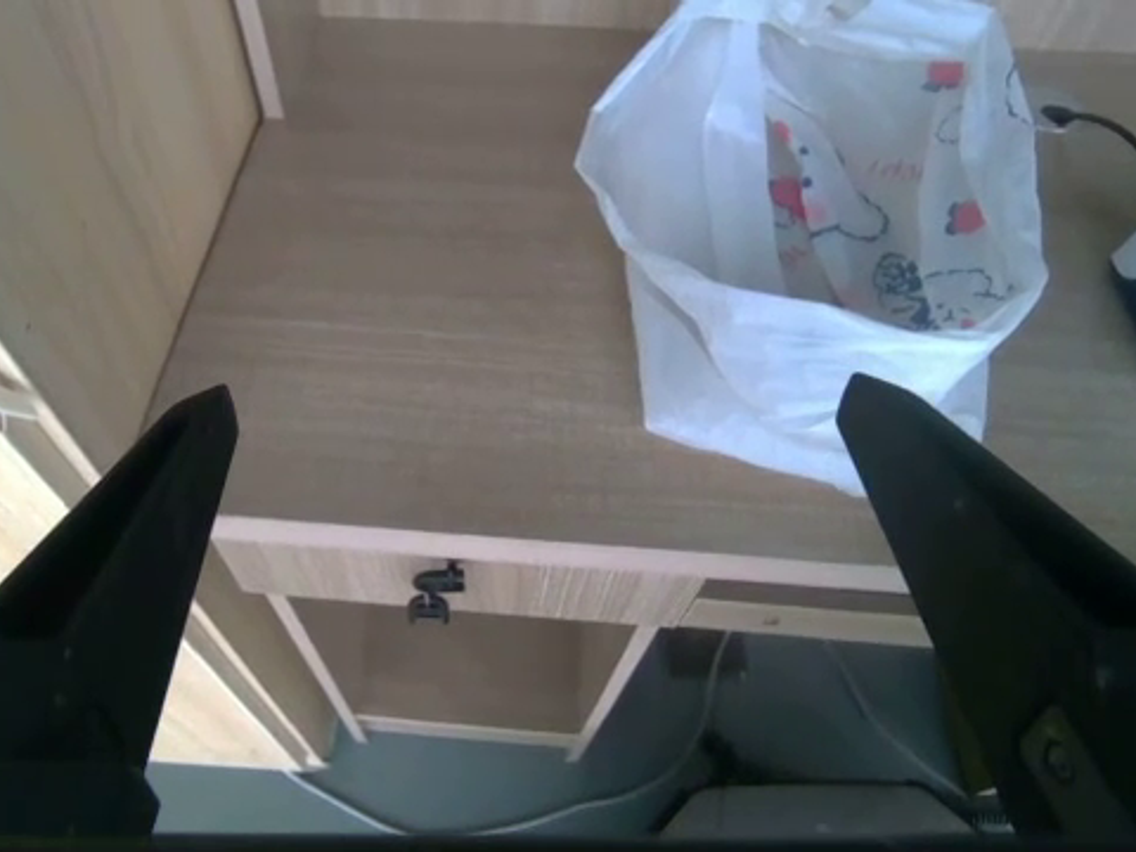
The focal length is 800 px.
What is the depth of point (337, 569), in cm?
46.8
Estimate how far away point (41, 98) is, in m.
0.312
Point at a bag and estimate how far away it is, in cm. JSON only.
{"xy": [843, 237], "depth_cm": 49.2}
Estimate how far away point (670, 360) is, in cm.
40.0
